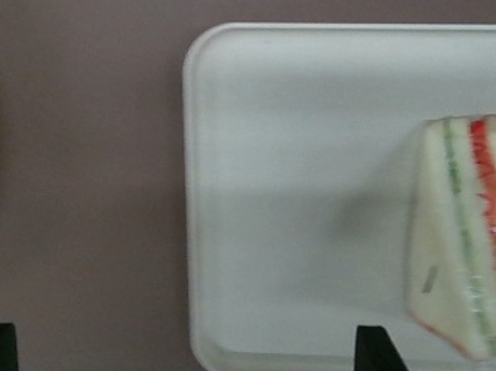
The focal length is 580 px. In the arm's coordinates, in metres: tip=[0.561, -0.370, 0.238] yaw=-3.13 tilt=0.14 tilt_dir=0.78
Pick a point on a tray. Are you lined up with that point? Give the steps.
Tray: pixel (298, 201)
Spot straight below the gripper: (247, 135)
Offset right in the image ≈ 0.034 m
Offset up in the image ≈ -0.047 m
Image right, in the arm's axes = (cos(yaw), sin(yaw)) = (cos(-3.13), sin(-3.13)) = (-1.000, -0.012)
Image up, in the arm's axes = (-sin(yaw), cos(yaw)) = (0.012, -1.000)
Move = offset right × image right + offset up × image up = 0.034 × (-1.000, -0.012) + (-0.047) × (0.012, -1.000) = (-0.035, 0.047) m
New position = tip + move = (0.561, -0.370) + (-0.035, 0.047) = (0.526, -0.323) m
Length of the move = √((-0.035)² + 0.047²) = 0.059 m
Lined up (within 0.02 m)? 0.059 ≥ 0.02, so no
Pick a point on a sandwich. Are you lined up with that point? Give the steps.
Sandwich: pixel (474, 237)
Spot straight below the gripper: (247, 135)
Offset right in the image ≈ 0.133 m
Offset up in the image ≈ -0.043 m
Image right, in the arm's axes = (cos(yaw), sin(yaw)) = (cos(-3.13), sin(-3.13)) = (-1.000, -0.012)
Image up, in the arm's axes = (-sin(yaw), cos(yaw)) = (0.012, -1.000)
Move = offset right × image right + offset up × image up = 0.133 × (-1.000, -0.012) + (-0.043) × (0.012, -1.000) = (-0.134, 0.041) m
New position = tip + move = (0.561, -0.370) + (-0.134, 0.041) = (0.427, -0.329) m
Length of the move = √((-0.134)² + 0.041²) = 0.140 m
Lined up (within 0.02 m)? 0.140 ≥ 0.02, so no
